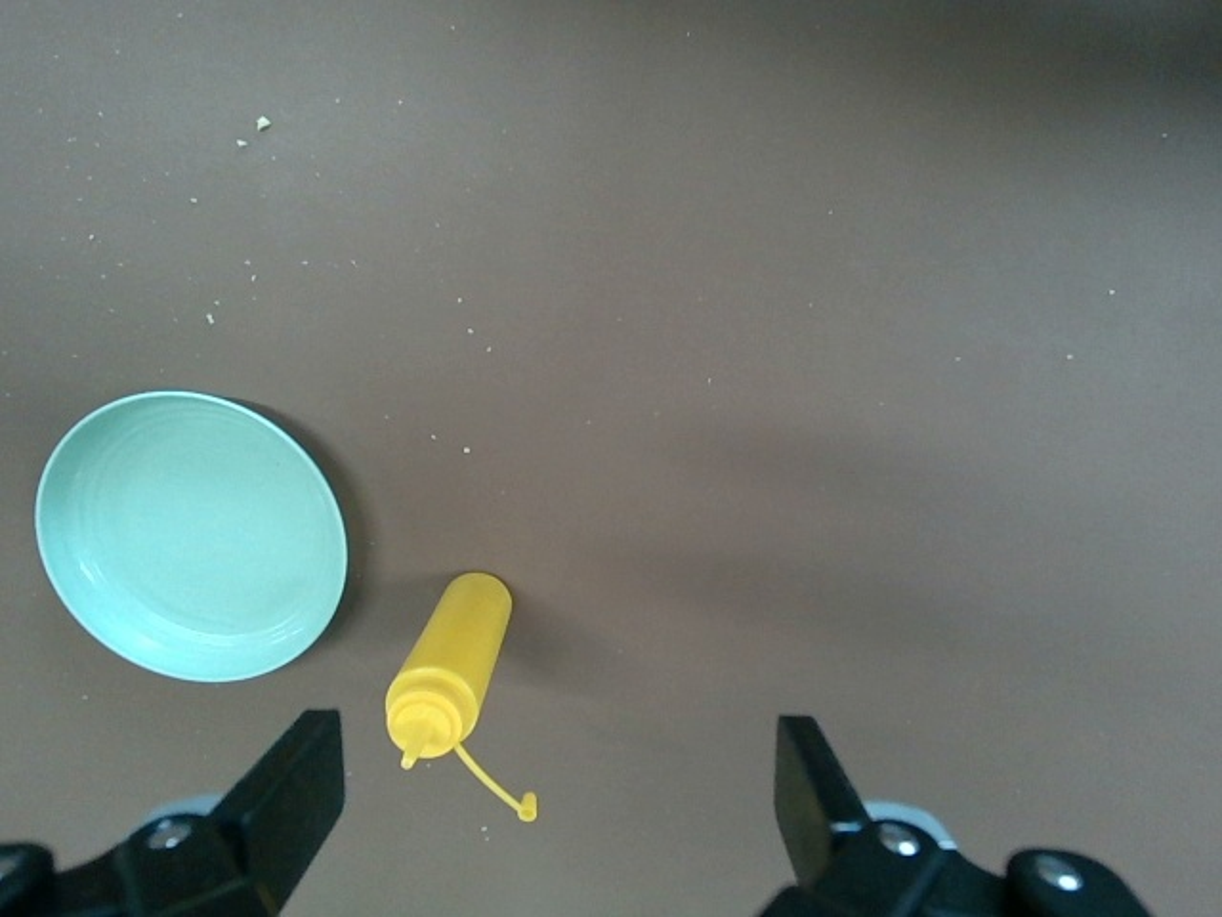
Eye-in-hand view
Operator: How wide is the mint-green plate at pixel 193,543 from the gripper's point of view?
Robot: Around 19.7 cm.
Operator: Checking: how far is the yellow squeeze bottle at pixel 434,698 from the mint-green plate at pixel 193,543?
Robot: Around 24.8 cm.
Operator: So how far away from us is the yellow squeeze bottle at pixel 434,698 in this picture?
Robot: Around 35.3 cm.
